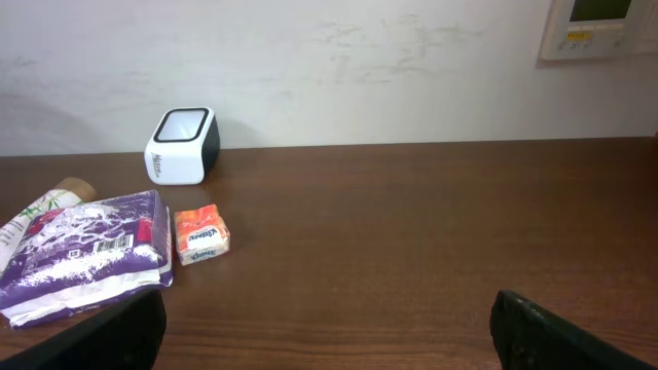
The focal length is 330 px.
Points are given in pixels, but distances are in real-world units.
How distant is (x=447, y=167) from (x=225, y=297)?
0.388 metres

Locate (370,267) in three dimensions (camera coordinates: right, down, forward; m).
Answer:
(0.046, 0.087, 0.345)

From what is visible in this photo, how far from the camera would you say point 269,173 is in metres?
0.545

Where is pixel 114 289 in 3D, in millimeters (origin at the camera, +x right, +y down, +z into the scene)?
(-196, 98, 306)

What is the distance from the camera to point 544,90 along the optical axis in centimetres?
57.2

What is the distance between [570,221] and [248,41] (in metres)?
0.532

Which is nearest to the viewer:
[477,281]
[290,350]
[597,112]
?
[290,350]

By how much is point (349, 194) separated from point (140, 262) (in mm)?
270

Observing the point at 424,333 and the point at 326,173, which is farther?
the point at 326,173

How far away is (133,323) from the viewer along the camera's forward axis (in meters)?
0.080

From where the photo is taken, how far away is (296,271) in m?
0.346

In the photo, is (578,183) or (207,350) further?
(578,183)

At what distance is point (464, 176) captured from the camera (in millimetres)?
506

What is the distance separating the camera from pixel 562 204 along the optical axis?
0.428m

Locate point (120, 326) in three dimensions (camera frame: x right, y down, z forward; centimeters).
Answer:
(-4.7, 3.3, 7.5)

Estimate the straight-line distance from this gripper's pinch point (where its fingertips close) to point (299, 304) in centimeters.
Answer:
22.8

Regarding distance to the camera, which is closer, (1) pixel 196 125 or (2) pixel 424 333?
(2) pixel 424 333

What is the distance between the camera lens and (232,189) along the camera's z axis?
50.6 centimetres

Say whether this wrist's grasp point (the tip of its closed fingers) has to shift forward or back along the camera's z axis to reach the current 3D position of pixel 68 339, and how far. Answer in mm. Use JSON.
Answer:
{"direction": "back", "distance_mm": 31}

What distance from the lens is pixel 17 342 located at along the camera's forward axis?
28.6 centimetres

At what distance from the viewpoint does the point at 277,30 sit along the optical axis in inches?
21.41

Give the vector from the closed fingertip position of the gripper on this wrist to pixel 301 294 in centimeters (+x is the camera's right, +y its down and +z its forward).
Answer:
(-2.3, 7.1, 22.4)

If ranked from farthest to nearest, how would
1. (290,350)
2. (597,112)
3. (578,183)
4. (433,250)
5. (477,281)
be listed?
1. (597,112)
2. (578,183)
3. (433,250)
4. (477,281)
5. (290,350)

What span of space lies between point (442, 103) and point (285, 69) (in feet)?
0.928

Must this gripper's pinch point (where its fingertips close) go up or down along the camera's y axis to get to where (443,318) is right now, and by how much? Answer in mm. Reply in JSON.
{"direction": "down", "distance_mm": 81}

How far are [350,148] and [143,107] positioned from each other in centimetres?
39.1

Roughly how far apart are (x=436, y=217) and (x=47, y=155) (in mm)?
745
